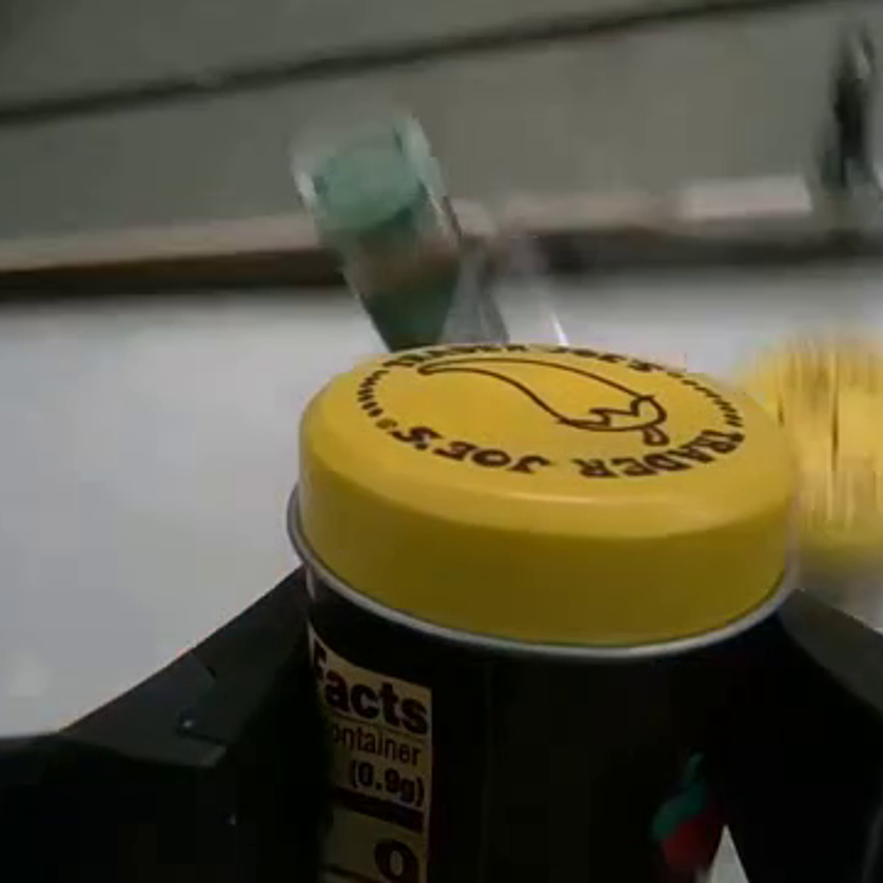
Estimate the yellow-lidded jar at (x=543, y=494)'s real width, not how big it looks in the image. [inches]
2 inches
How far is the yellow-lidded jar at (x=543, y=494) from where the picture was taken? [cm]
6 centimetres
